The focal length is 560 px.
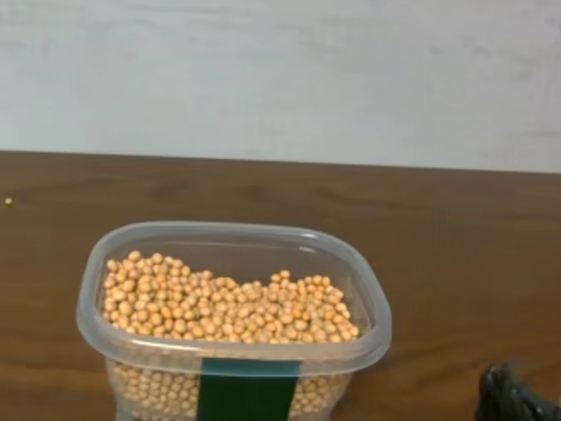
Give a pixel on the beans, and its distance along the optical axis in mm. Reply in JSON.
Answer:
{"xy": [224, 302], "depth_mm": 310}

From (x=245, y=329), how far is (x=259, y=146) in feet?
1.206

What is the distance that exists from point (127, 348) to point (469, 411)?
0.677 feet

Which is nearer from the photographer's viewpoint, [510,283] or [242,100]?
[510,283]

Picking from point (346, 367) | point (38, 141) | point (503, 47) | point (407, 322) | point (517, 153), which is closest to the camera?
point (346, 367)

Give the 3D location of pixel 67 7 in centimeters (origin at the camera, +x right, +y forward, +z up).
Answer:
(-20.8, 52.5, 19.9)

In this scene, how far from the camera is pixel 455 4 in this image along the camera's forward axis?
60.6cm

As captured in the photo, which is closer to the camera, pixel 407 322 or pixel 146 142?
pixel 407 322

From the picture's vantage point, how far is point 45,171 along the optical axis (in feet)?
1.763

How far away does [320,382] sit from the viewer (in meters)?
0.269

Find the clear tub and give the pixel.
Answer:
[233, 337]

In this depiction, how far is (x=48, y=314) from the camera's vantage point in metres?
0.350

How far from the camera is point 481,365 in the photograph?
14.69 inches

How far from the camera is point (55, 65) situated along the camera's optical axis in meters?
0.547

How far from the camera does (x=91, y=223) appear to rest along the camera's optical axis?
1.513 ft

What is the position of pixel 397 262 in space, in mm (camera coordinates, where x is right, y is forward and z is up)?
(92, 473, -43)

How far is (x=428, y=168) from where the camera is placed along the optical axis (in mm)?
678

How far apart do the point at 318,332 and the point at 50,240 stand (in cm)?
24.9

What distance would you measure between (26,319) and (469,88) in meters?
0.522
